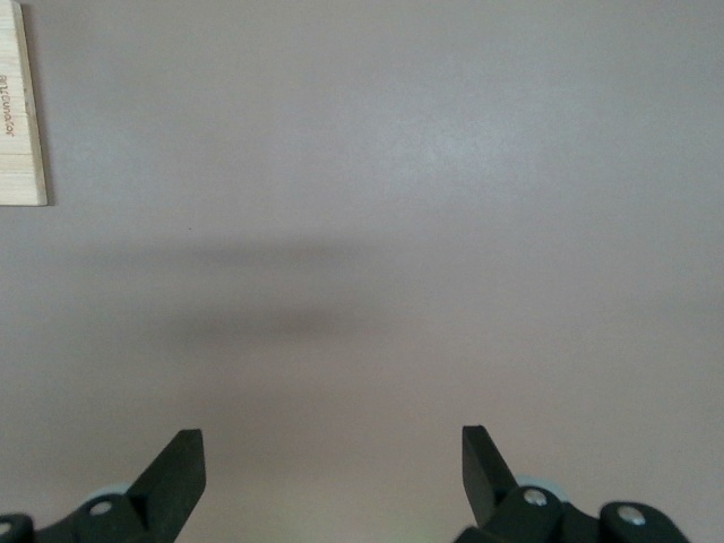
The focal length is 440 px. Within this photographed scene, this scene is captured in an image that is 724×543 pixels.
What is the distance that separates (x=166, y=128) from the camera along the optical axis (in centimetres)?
54.6

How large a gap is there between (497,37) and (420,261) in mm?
284

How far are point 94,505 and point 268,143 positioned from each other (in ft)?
1.636

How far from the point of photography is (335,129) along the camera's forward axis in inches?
21.33

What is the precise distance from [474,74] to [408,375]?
394 mm

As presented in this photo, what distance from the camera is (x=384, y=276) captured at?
0.576 metres

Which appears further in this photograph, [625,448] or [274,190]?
[625,448]

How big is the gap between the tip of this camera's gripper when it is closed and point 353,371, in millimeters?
445

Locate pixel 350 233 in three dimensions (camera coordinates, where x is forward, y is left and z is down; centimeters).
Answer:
(56.6, 1.9, -5.1)

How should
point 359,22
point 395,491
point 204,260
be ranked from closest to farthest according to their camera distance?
point 359,22, point 204,260, point 395,491

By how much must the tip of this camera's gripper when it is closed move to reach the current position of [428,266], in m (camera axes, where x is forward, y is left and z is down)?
(0.408, -0.093, -0.069)

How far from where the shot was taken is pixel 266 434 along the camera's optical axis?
625 millimetres

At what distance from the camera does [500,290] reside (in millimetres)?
575

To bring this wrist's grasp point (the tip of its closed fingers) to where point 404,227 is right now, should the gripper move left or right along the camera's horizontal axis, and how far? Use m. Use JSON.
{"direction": "right", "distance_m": 0.062}

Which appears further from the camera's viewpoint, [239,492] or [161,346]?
[239,492]

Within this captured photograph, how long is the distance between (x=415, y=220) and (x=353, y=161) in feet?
0.354

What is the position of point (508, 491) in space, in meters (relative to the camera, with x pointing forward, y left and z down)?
(0.113, -0.037, 0.057)

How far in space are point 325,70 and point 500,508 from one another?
0.526m

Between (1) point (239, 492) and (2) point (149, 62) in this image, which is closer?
(2) point (149, 62)

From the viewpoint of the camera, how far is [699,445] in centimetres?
61.0

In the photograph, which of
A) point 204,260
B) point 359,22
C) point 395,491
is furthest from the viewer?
point 395,491

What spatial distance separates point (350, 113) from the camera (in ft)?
1.764

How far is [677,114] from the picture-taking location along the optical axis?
0.527 meters

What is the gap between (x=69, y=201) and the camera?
567mm

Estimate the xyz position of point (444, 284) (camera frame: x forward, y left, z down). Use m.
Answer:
(0.576, -0.104, 0.015)

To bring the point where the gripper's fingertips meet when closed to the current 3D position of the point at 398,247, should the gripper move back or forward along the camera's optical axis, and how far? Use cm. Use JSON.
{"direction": "forward", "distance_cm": 40.4}

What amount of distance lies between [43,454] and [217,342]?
32.5 cm
